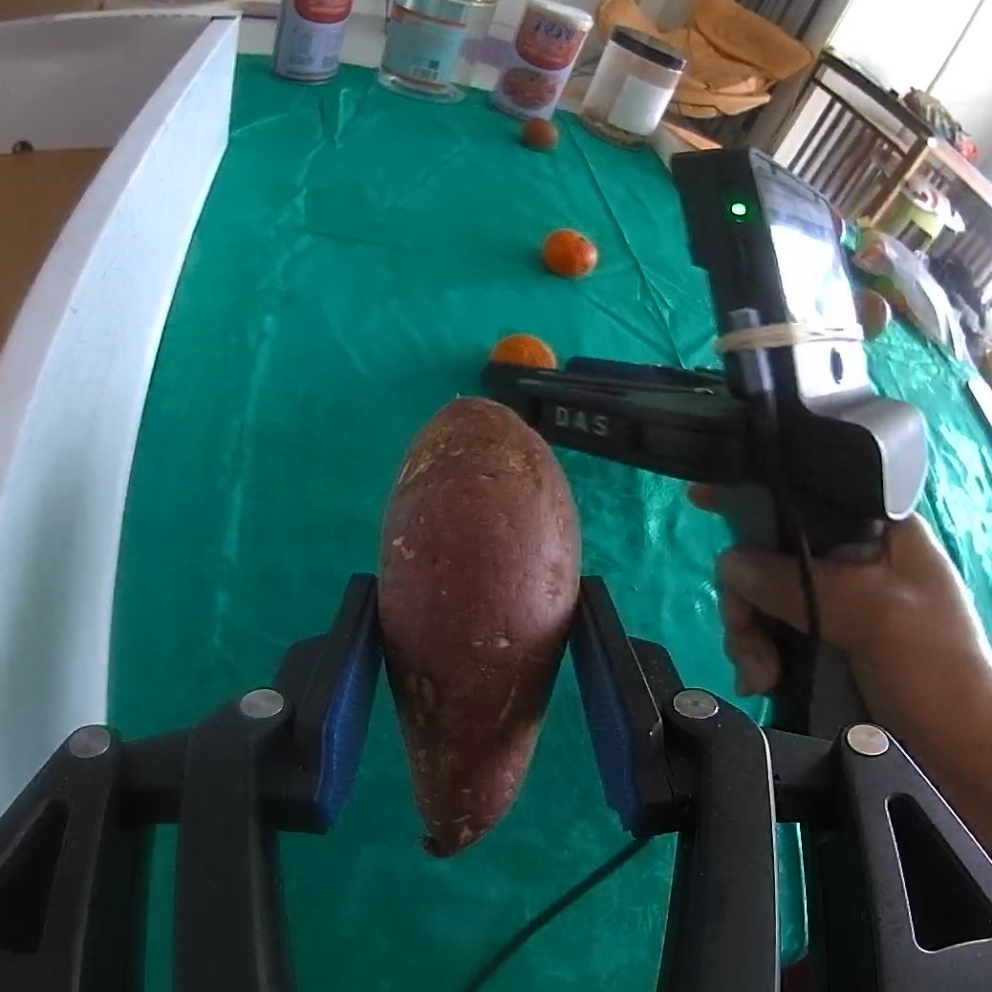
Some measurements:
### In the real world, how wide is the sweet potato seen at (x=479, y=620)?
3.4 cm

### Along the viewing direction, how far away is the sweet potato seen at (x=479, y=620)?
9.3 cm

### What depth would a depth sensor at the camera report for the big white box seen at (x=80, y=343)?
13.4 cm

